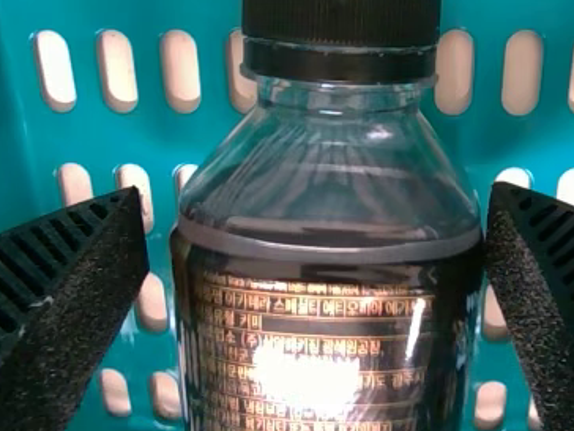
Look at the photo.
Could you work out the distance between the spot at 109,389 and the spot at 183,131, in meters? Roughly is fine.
0.10 m
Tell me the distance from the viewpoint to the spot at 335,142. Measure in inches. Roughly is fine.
4 in
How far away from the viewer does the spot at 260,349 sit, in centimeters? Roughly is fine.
11 cm
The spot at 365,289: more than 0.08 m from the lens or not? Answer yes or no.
yes
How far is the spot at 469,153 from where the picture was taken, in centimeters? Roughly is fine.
16 cm
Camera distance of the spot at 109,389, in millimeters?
215 mm
